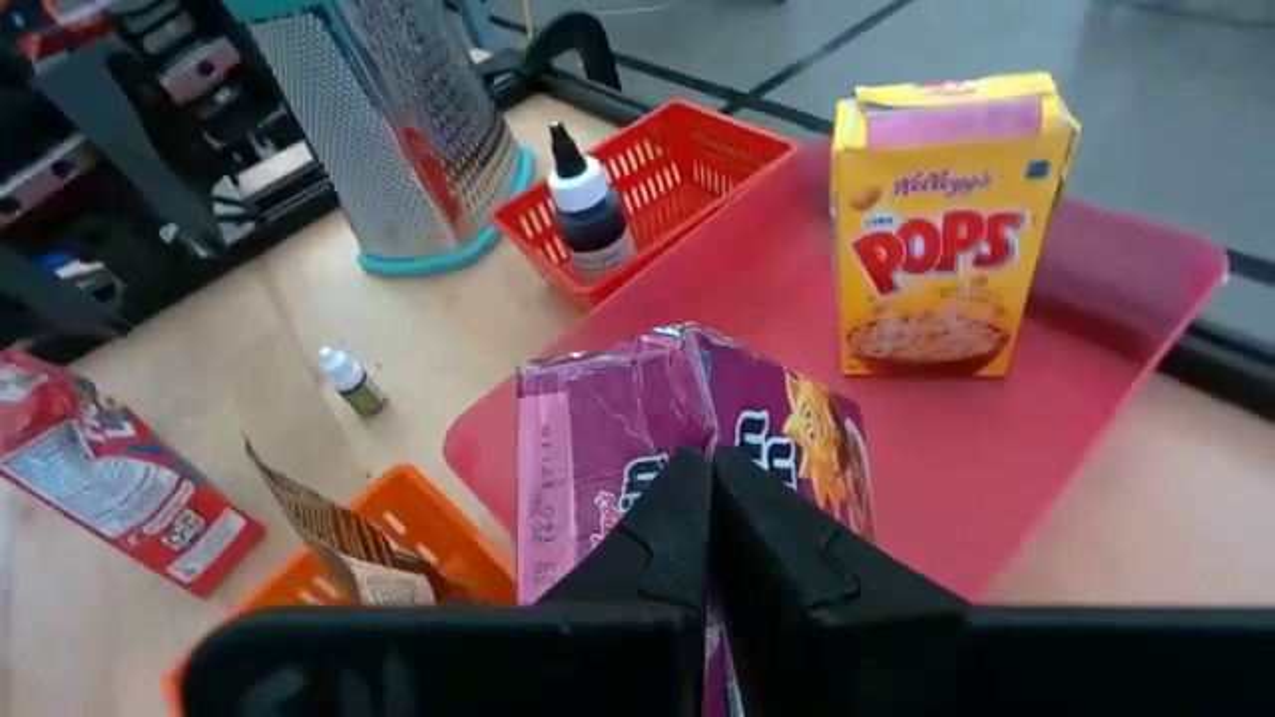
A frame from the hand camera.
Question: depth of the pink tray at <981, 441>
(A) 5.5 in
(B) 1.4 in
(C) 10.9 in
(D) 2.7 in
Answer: C

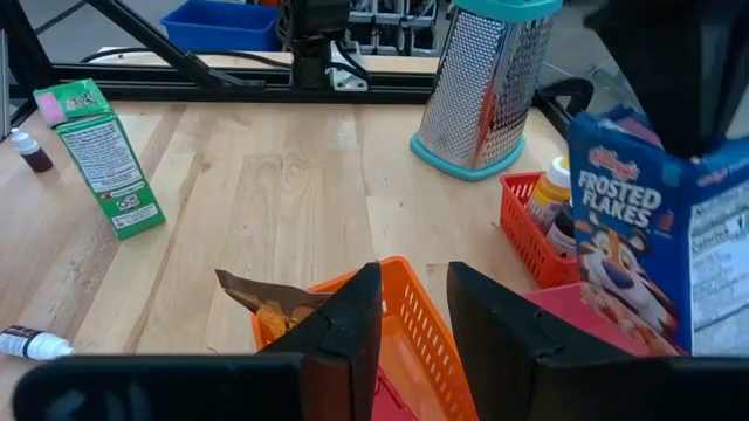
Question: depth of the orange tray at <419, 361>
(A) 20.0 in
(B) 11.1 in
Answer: B

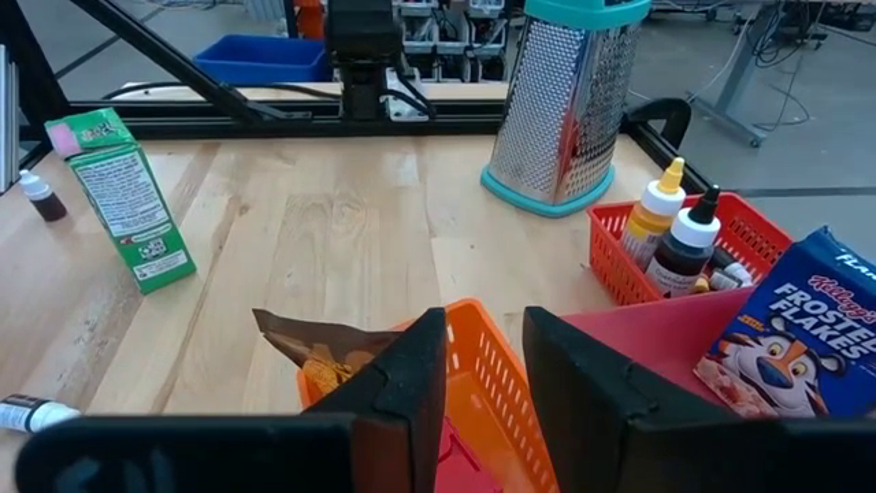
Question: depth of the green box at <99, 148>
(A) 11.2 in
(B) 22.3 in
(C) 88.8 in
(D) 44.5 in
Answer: A

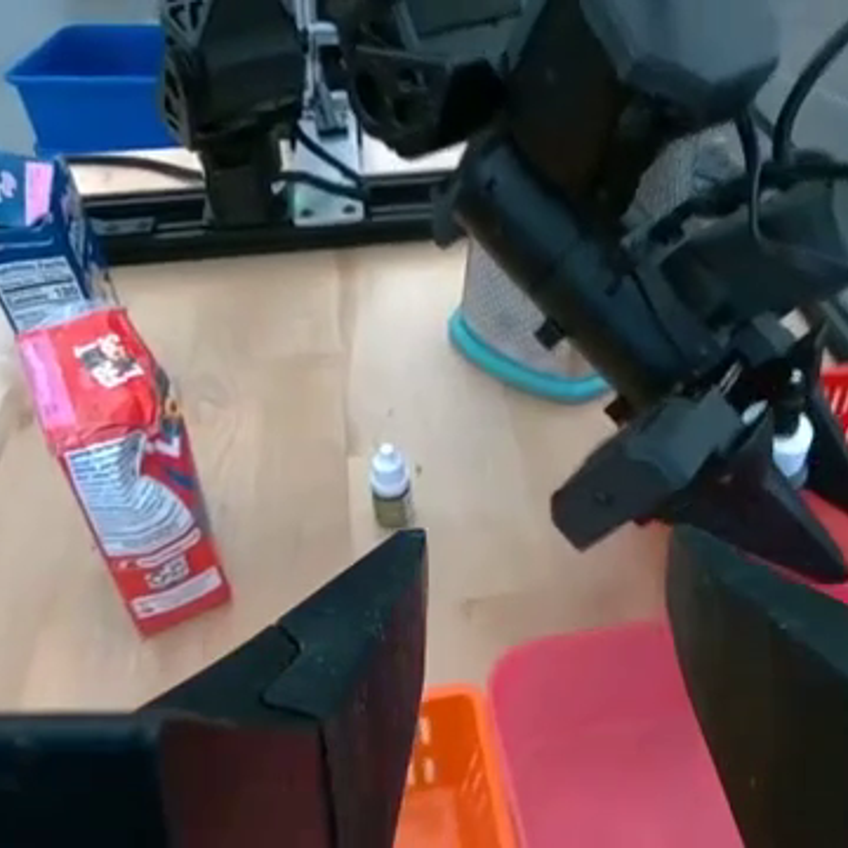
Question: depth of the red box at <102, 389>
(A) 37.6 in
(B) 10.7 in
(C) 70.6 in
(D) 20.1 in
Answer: B

